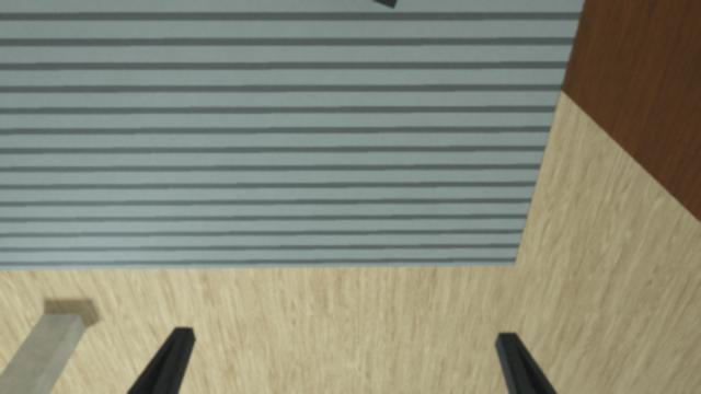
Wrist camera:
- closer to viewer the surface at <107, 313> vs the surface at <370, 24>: surface at <370, 24>
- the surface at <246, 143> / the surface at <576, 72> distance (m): 0.851
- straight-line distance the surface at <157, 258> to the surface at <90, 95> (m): 0.210
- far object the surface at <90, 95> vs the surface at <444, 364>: surface at <444, 364>
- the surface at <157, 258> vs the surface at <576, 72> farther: surface at <576, 72>
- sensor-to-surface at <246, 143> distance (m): 0.484
